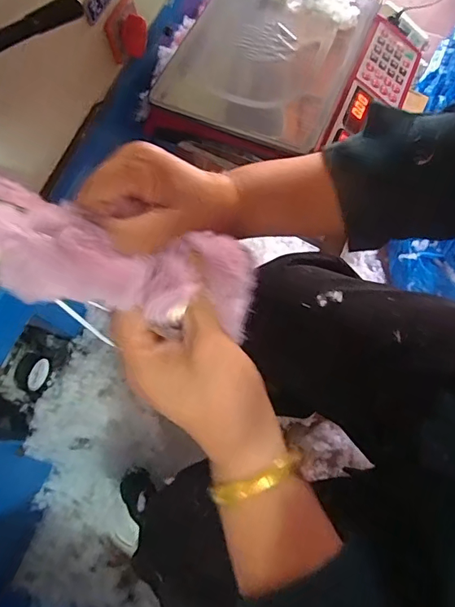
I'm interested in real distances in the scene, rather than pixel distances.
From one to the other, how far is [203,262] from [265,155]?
1.065ft

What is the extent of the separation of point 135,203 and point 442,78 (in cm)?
108.4

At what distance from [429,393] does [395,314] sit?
3.08 inches

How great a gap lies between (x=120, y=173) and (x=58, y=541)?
29.50 inches

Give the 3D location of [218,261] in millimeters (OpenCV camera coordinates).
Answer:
(-5, -27, 278)

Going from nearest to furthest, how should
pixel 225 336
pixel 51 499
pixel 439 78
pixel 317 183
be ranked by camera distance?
pixel 225 336 → pixel 317 183 → pixel 51 499 → pixel 439 78

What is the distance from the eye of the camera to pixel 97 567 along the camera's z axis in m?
0.843

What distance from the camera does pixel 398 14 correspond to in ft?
3.812

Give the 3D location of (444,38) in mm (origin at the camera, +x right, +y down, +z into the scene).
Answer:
(637, -778, 1214)

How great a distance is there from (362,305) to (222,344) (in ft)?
0.720

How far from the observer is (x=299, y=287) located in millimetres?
458

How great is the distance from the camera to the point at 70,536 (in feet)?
2.680

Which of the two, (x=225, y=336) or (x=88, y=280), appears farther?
(x=225, y=336)

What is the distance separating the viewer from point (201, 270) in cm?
28.2

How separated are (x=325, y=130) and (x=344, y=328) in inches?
11.34

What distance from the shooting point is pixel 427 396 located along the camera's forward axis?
1.356ft

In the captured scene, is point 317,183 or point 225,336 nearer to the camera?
point 225,336

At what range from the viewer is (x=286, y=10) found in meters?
0.584

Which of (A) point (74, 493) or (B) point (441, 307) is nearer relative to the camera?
(B) point (441, 307)

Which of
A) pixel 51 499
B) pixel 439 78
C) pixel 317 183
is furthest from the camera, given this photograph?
pixel 439 78

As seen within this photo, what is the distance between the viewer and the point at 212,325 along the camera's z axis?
27.9cm

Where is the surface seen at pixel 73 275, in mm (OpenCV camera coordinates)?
(-84, -17, 252)

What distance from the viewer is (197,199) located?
0.276 m
